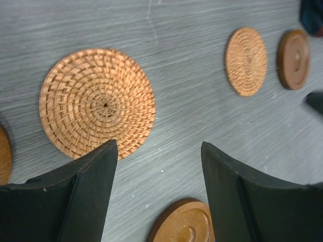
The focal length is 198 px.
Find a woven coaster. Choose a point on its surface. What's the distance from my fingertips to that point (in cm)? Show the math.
Where the fingertips would meet: pixel (158, 144), depth ≈ 14.9 cm
Woven coaster: pixel (97, 103), depth ≈ 17.8 cm
Ahead = object depth - fingertip depth = 17.8 - 14.9 = 2.9 cm
Right of the fingertips ≈ -5.6 cm
Down from the fingertips ≈ -3.4 cm
Straight-line distance = √(ahead² + right² + down²) = √(2.9² + (-5.6)² + (-3.4)²) = 7.2 cm
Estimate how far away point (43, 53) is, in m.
0.156
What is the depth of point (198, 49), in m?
0.243
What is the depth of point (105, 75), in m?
0.180
